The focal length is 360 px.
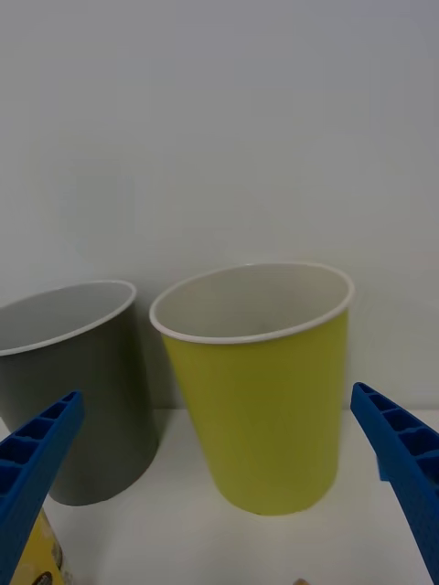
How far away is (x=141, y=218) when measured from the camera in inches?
18.82

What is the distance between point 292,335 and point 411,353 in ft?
0.891

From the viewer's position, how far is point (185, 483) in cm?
43.8

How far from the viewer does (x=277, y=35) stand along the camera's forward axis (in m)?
0.372

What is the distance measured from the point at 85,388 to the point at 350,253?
1.113 ft

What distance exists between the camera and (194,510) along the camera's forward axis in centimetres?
40.1

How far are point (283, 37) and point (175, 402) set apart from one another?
511 millimetres

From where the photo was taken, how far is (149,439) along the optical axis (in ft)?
1.552

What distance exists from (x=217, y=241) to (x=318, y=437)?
25.9 cm

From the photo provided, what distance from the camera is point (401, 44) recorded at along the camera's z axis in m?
0.352

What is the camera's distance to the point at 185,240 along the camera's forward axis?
0.476m

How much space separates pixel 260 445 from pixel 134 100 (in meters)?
0.411

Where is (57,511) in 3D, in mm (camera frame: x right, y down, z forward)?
(-195, 265, 430)

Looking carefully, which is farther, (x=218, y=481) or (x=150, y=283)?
(x=150, y=283)

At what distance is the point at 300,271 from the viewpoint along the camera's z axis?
1.423ft

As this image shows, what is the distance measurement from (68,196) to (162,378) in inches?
11.86

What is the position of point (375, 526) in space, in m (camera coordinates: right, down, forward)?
(0.156, 0.232, 0.353)

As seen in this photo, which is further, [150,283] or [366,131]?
[150,283]

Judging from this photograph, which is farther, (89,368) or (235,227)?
(235,227)

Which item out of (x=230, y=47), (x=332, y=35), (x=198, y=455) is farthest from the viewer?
(x=198, y=455)

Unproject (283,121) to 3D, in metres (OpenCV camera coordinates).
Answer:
(0.072, -0.192, 0.398)

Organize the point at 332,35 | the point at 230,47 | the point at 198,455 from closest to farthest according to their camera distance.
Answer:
the point at 332,35 < the point at 230,47 < the point at 198,455

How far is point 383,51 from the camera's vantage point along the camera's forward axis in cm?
35.7
